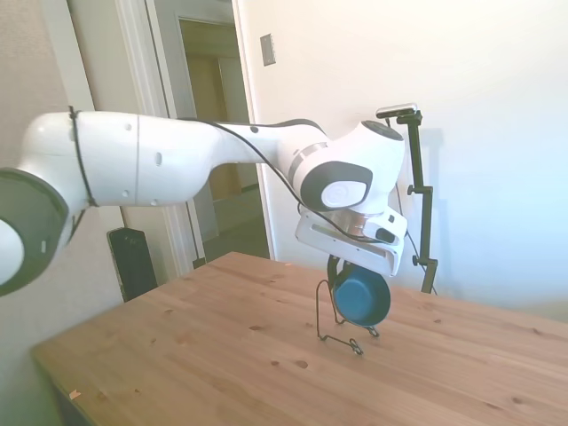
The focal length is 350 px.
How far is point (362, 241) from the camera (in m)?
0.610
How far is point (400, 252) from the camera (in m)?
0.578
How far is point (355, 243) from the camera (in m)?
0.618
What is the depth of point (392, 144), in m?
0.495
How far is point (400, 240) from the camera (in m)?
0.559
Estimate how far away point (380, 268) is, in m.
0.617
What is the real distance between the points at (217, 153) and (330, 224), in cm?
23.8
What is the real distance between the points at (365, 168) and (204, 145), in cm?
22.4
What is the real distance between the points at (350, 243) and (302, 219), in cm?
9.7
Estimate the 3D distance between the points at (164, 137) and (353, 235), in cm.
34.9
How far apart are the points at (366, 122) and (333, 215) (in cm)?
16.5
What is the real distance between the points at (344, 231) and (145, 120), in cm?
34.7
